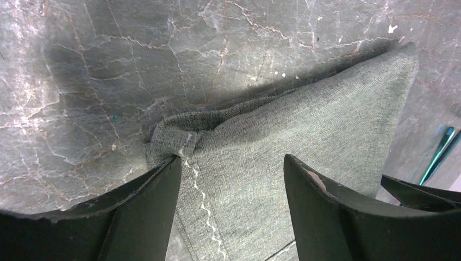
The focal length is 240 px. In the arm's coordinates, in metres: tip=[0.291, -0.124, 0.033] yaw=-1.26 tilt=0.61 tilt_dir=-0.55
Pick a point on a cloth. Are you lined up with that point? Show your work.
Cloth: pixel (333, 117)
Where the gripper would land if lowered vertically: (221, 149)
Gap right in the picture ≈ 0.112 m
Gap up in the picture ≈ -0.002 m
Picture right, in the arm's axes = (cos(yaw), sin(yaw)) = (cos(-1.26), sin(-1.26)) = (0.306, -0.952)
Picture up, in the arm's axes = (-sin(yaw), cos(yaw)) = (0.952, 0.306)
Move = gap right · picture right + gap up · picture up = 0.112 · (0.306, -0.952) + (-0.002) · (0.952, 0.306) = (0.032, -0.107) m
Target = tip + move = (0.291, -0.124) + (0.032, -0.107) = (0.323, -0.231) m
Length of the move = √(0.032² + (-0.107)²) = 0.112 m
Lined up (within 0.02 m)? 0.112 ≥ 0.02, so no
